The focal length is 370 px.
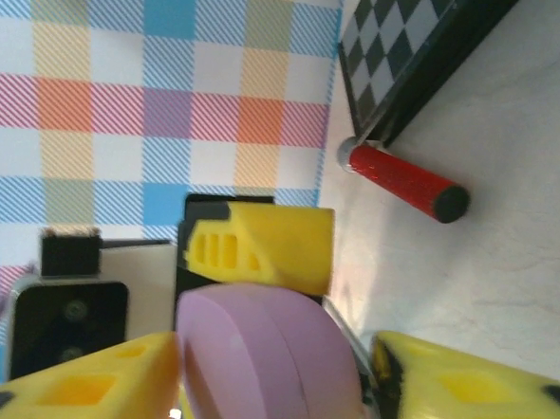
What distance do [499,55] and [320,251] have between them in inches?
12.45

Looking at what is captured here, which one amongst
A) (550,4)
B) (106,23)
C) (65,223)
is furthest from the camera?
(65,223)

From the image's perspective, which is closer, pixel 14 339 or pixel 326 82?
pixel 14 339

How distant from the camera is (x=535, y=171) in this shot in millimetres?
289

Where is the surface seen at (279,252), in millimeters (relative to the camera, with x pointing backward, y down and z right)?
(-101, 12, 0)

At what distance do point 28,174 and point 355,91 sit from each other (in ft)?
1.906

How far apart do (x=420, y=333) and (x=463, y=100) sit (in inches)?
9.86

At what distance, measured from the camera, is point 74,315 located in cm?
14.0

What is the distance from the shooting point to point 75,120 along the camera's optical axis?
25.44 inches

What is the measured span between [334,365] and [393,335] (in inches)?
0.83

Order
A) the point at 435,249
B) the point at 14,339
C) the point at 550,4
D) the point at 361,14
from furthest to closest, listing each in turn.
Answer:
the point at 361,14 > the point at 435,249 > the point at 550,4 > the point at 14,339

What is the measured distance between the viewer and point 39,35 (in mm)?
598

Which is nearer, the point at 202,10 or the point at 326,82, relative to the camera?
the point at 202,10

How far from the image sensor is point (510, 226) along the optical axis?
1.014 ft

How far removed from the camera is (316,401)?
0.068m

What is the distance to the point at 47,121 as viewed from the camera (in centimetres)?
63.5

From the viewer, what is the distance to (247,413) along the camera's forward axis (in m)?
0.068

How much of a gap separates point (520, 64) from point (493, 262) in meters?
0.164

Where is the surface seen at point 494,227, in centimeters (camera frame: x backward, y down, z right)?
(-32.5, 1.5, 18.4)

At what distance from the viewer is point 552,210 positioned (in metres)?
0.275

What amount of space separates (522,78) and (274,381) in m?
0.335

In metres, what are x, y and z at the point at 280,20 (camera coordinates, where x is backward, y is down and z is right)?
(-0.685, -0.349, 0.001)

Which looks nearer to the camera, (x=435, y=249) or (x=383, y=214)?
(x=435, y=249)
